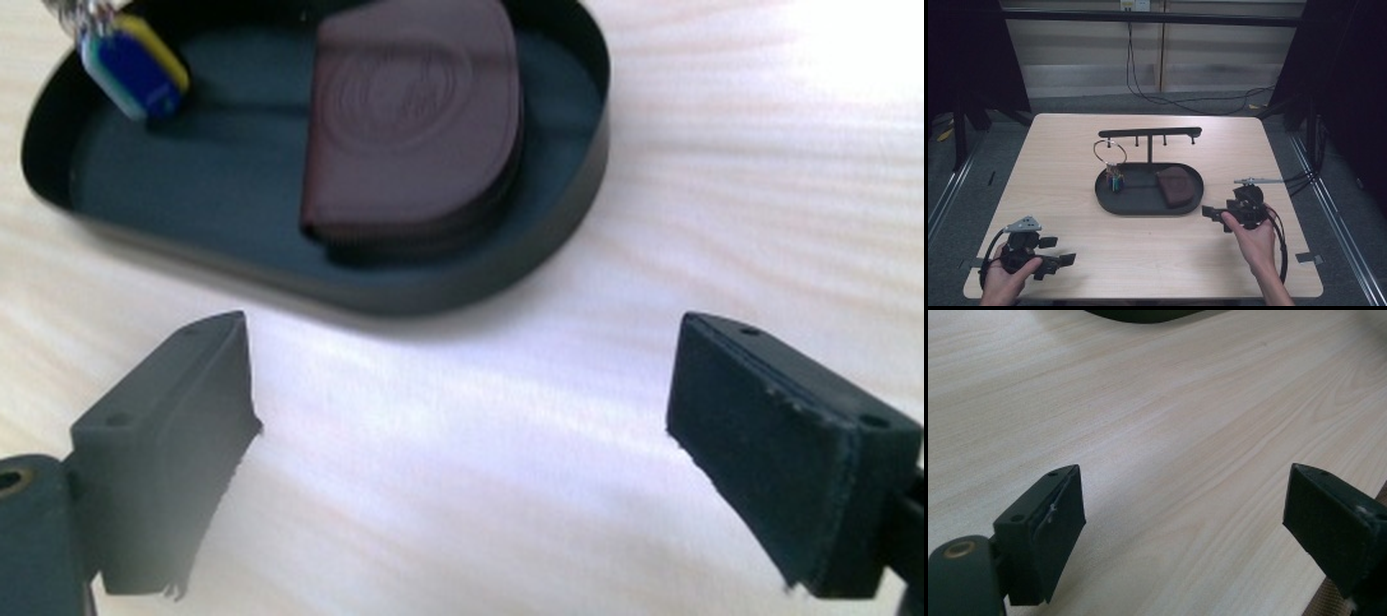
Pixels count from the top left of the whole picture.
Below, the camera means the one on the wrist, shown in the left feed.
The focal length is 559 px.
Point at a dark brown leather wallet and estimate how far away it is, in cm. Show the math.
Pixel: (412, 116)
Opposite edges: (308, 118), (519, 132)
Size in the image = sqrt((519 - 308)**2 + (132 - 118)**2) = 211 px
True size ~ 8.3 cm
Depth = focal length * true size / size in the image = 559 * 8.3 / 211 = 22.0 cm
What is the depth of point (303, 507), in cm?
18.9
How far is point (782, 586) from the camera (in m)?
0.142
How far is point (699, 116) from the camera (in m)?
0.204
